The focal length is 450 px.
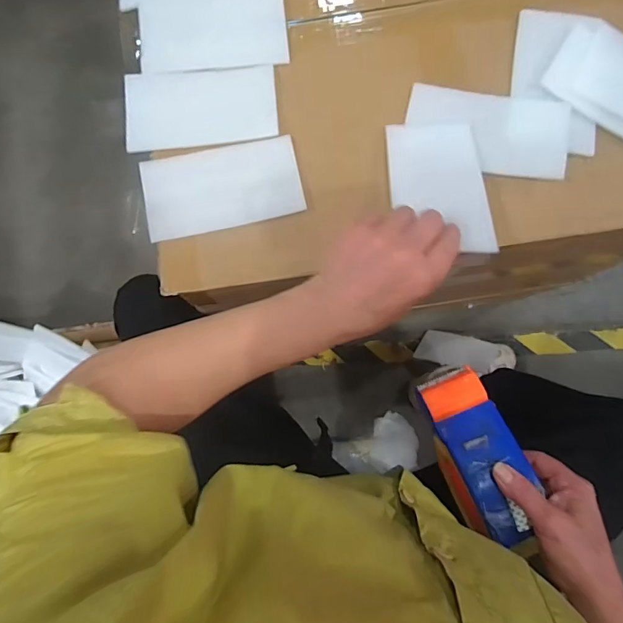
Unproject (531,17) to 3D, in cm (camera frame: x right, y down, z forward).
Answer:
(21.2, -28.4, 42.7)

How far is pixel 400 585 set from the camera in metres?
0.244

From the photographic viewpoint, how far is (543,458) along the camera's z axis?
1.313 feet

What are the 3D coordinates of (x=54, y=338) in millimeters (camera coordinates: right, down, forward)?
(-355, 36, 618)

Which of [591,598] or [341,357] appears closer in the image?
[591,598]

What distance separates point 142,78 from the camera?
0.431 m

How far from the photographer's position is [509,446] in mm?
393

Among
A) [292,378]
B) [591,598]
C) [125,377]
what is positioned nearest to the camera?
[125,377]

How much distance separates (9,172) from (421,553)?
1152 mm

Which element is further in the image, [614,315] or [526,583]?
[614,315]

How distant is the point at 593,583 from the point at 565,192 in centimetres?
31.8

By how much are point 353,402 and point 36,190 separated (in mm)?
855

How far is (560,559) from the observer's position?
1.138ft

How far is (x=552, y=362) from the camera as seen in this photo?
0.936m

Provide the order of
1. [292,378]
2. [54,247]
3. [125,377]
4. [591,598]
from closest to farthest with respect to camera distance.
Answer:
1. [125,377]
2. [591,598]
3. [292,378]
4. [54,247]

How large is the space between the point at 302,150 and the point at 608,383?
0.883 m

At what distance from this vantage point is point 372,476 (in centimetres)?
39.4

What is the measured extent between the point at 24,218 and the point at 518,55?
1.032 meters

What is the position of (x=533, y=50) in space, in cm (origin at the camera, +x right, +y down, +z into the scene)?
(21.1, -24.9, 42.3)

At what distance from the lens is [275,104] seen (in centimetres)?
42.7

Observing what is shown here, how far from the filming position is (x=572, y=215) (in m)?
0.406

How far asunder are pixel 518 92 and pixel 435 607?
42.7 cm
